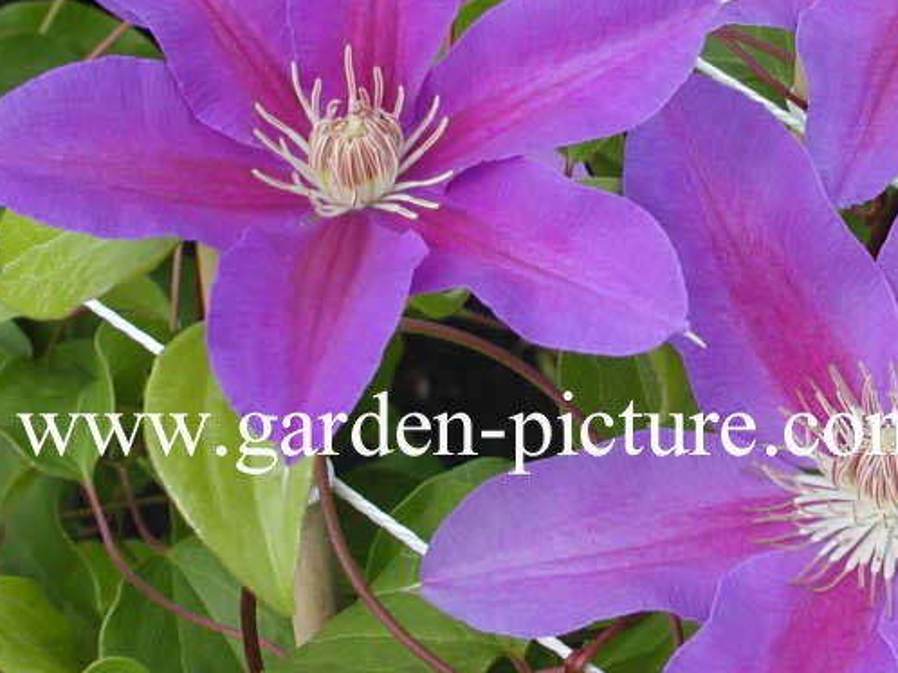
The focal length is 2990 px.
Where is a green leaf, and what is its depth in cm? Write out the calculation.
Location: (220, 480)
Endpoints: (163, 354), (289, 610)
Size in the image = √((289 − 163)² + (610 − 354)²) = 285 px
True size ≈ 5.3 cm
Depth = focal length × true size / size in the image = 2990 × 5.3 / 285 = 55.6 cm
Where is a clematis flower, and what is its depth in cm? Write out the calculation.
Location: (348, 119)
Endpoints: (2, 98), (668, 244)
Size in the image = √((668 − 2)² + (244 − 98)²) = 682 px
True size ≈ 12.7 cm
Depth = focal length × true size / size in the image = 2990 × 12.7 / 682 = 55.7 cm
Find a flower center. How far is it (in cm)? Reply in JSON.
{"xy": [891, 479], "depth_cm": 55.3}
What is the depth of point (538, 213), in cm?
54.5
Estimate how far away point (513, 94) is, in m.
0.566
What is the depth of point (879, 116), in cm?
57.1
